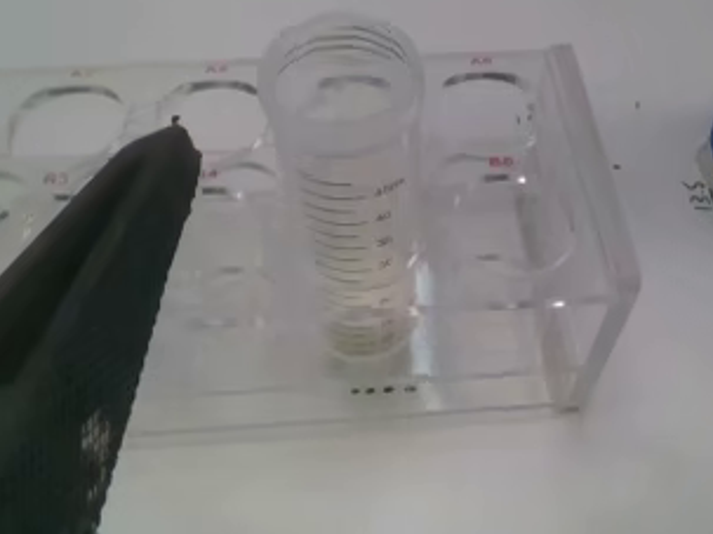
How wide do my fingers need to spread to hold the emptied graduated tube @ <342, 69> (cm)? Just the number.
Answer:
2.6
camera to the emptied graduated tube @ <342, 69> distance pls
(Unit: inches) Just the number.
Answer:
5.6
